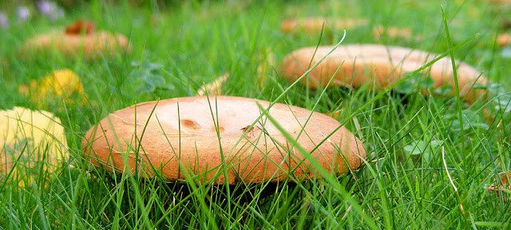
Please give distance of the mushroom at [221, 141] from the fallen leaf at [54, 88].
170 mm
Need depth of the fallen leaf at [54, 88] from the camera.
427 mm
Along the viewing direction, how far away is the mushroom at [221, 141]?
299 mm
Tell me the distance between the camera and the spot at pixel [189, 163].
290 mm
